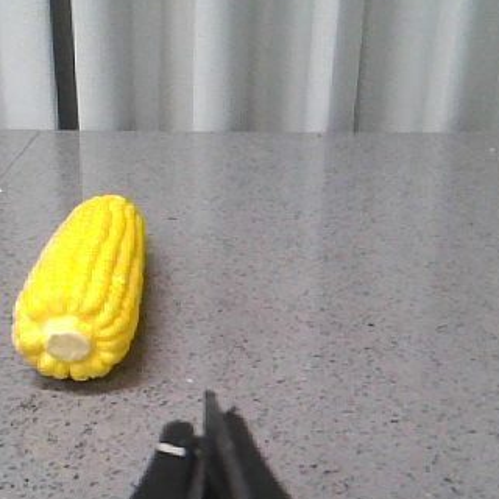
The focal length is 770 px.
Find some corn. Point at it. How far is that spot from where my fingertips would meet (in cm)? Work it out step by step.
Where the fingertips would meet: at (212, 477), depth ≈ 11.7 cm
Corn: at (78, 300), depth ≈ 30.5 cm
Forward = object depth − fingertip depth = 30.5 − 11.7 = 18.8 cm
Right of the fingertips ≈ -4.8 cm
Down from the fingertips ≈ -1.9 cm
Total distance = √(forward² + right² + down²) = √(18.8² + (-4.8)² + (-1.9)²) = 19.5 cm
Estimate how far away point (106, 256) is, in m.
0.342
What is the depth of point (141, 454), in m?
0.276
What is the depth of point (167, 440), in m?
0.107
